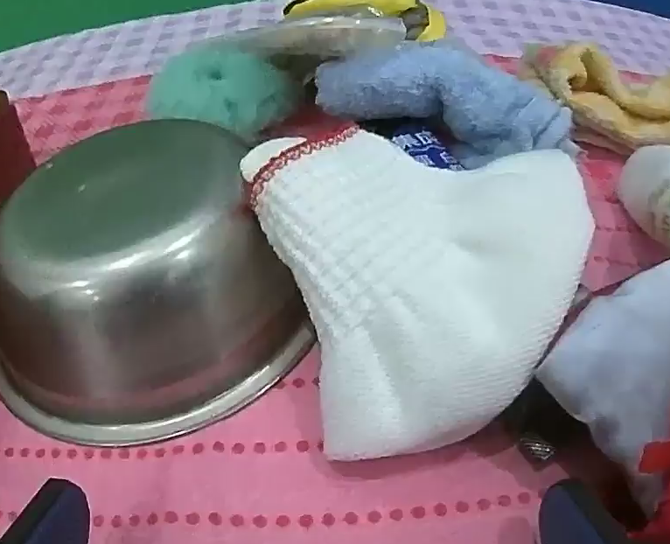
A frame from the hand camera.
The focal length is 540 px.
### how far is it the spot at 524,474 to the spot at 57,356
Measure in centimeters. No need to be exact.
12 centimetres

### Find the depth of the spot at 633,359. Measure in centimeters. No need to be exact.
11 centimetres

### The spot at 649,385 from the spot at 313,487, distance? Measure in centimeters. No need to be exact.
8 centimetres

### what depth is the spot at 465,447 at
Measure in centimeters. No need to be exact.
13 centimetres

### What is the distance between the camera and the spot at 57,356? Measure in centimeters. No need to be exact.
12 centimetres

